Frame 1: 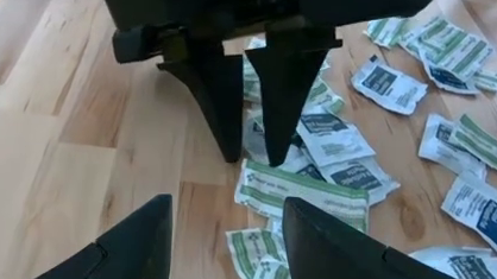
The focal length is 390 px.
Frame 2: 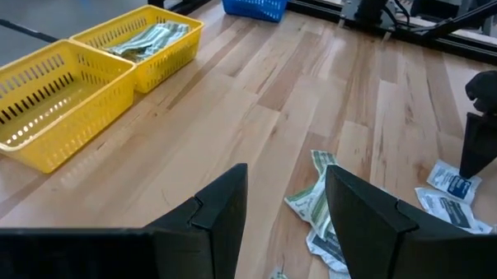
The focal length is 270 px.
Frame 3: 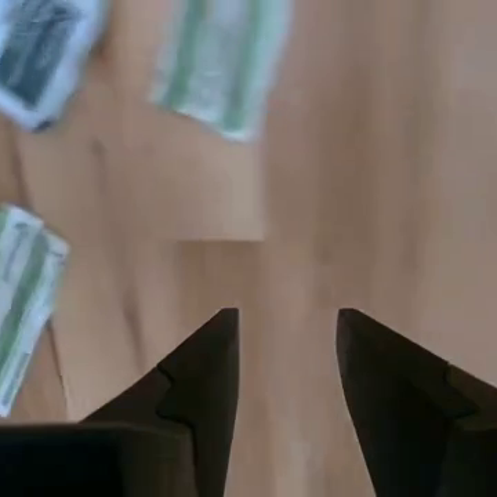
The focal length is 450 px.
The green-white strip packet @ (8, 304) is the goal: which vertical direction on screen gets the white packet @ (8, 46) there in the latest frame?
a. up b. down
b
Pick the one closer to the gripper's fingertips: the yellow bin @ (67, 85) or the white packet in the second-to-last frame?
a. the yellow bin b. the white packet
b
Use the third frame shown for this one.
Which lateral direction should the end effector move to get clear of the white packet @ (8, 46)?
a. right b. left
a
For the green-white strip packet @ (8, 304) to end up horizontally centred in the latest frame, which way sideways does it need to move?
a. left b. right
b
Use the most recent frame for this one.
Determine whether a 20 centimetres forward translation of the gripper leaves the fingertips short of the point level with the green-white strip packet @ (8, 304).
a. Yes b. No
b
